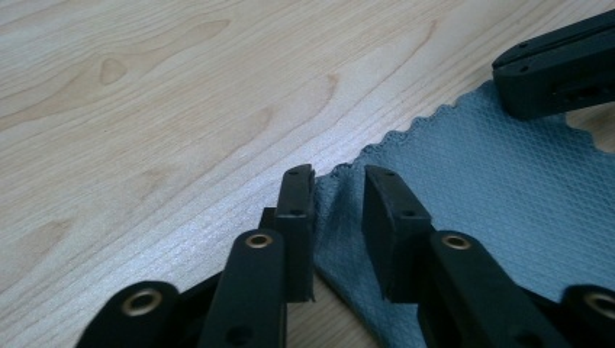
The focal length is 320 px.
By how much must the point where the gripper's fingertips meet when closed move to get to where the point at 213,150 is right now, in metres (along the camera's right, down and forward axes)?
(-0.047, -0.016, 0.010)

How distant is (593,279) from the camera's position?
8.9 cm

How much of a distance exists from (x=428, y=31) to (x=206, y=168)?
126mm

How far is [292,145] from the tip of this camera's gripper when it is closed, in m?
0.027

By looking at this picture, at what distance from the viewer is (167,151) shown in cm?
12.1

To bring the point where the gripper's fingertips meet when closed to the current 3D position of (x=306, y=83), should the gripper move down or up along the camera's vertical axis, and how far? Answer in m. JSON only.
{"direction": "up", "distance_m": 0.046}

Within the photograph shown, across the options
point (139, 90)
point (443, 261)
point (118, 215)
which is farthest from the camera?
point (139, 90)

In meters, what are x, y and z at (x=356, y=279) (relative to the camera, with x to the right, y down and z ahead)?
(0.014, 0.029, 0.087)

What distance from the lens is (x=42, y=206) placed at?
110 mm

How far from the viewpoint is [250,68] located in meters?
0.141

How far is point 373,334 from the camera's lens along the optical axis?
8.2 centimetres

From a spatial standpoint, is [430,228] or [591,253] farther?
[591,253]

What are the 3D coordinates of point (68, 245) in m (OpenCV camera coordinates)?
(-0.080, 0.024, 0.105)

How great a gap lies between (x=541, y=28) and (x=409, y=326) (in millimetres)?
166

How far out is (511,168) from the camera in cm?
10.5

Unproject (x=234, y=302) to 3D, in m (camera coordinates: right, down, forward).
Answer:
(-0.012, 0.022, 0.053)

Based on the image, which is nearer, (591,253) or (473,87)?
(591,253)

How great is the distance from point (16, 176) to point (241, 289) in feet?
0.374

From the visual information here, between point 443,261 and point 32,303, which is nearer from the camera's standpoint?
point 443,261

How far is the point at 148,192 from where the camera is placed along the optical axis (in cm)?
11.4

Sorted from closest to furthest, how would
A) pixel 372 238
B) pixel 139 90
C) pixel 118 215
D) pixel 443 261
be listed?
pixel 443 261
pixel 372 238
pixel 118 215
pixel 139 90

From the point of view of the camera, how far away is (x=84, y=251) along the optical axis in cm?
10.4

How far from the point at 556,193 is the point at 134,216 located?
0.142 metres

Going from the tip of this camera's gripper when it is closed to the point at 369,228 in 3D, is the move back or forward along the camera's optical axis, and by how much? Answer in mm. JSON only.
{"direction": "back", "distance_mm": 25}

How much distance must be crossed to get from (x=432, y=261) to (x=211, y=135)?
94mm

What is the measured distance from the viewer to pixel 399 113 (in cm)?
13.2
